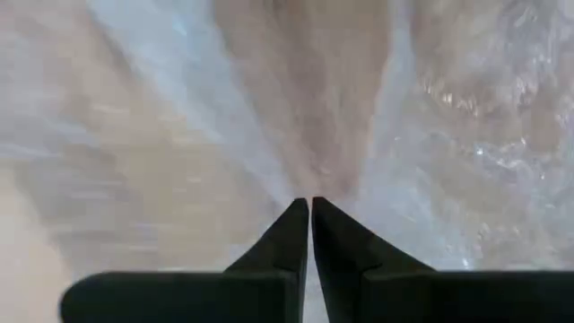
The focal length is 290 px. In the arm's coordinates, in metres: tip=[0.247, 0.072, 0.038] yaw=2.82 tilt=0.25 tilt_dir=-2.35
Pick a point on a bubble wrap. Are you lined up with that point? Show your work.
Bubble wrap: at (313, 170)
Where the gripper would land: (294, 181)
Error right in the image ≈ 0.011 m
Error up in the image ≈ 0.006 m
Image right, in the arm's axes = (cos(yaw), sin(yaw)) = (cos(2.82), sin(2.82)) = (-0.949, 0.316)
Image up, in the arm's axes = (-sin(yaw), cos(yaw)) = (-0.316, -0.949)
Move = error right × image right + error up × image up = 0.011 × (-0.949, 0.316) + 0.006 × (-0.316, -0.949) = (-0.012, -0.002) m
Goal = tip + move = (0.247, 0.072) + (-0.012, -0.002) = (0.235, 0.070) m
Distance to move = √((-0.012)² + (-0.002)²) = 0.012 m
Lined up (within 0.02 m)? 0.012 < 0.02, so yes
